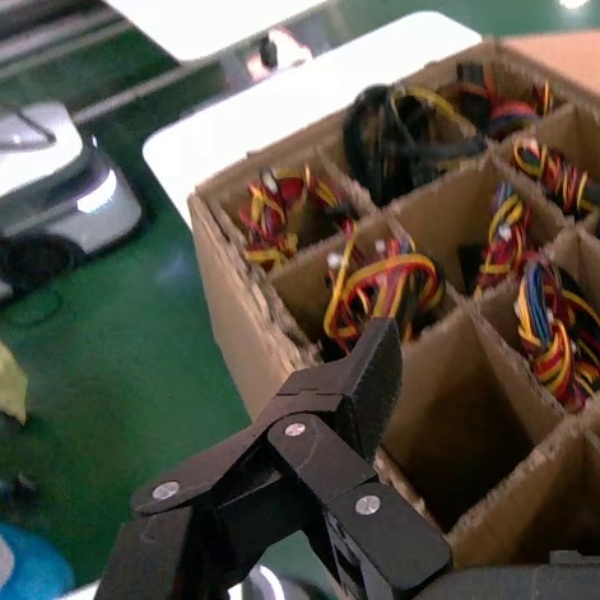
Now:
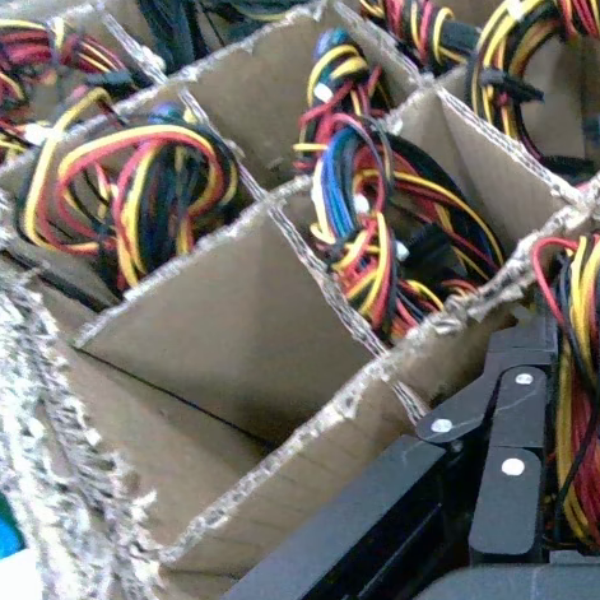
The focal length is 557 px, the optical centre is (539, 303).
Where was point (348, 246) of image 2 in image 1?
[548, 346]
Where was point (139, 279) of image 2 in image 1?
hidden
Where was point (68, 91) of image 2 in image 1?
[305, 216]
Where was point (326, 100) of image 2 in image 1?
[506, 237]
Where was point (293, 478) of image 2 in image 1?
[515, 496]
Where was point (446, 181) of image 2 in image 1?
[580, 293]
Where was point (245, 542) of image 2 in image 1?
[482, 538]
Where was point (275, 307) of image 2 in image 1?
[454, 379]
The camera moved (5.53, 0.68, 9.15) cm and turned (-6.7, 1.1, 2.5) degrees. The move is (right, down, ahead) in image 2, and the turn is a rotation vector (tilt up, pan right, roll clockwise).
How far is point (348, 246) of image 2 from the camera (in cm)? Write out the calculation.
In image 1: (548, 346)
Lens distortion: small
Without the rotation = (548, 346) rotated by (6.7, -1.1, -2.5) degrees = (538, 281)
Shift in x = 538 − 348 = 190 px
Pixels from centre = 538 − 539 = -1 px
Depth = (focal length × move right − pixels from centre × move ahead) ÷ shift = (557 × 5.53 − (-1) × 9.15) ÷ 190 = (3080.21 − (-9.15)) ÷ 190 = 3089.36 ÷ 190 = 16.3 cm
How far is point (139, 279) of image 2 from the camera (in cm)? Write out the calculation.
In image 1: hidden, so can't triangulate
Depth by eye ≈ 20.3 cm
